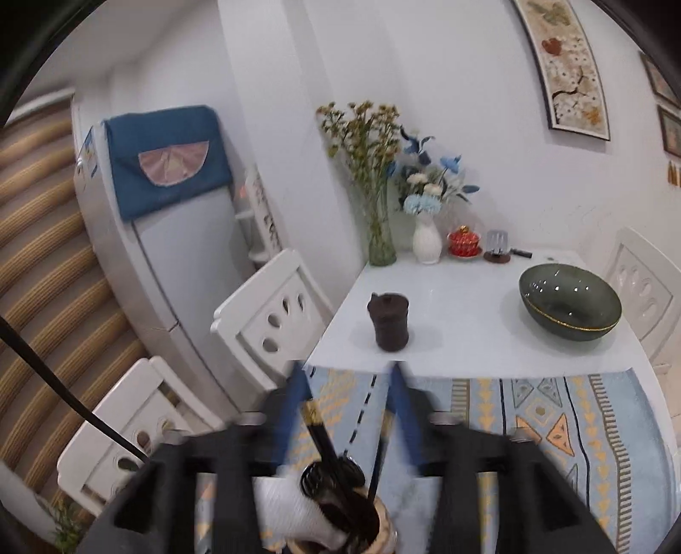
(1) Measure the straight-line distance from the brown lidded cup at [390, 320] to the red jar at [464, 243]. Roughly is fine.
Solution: 45 cm
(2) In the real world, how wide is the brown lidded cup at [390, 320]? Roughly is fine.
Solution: 7 cm
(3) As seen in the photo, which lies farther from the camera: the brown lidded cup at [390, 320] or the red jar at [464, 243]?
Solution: The red jar
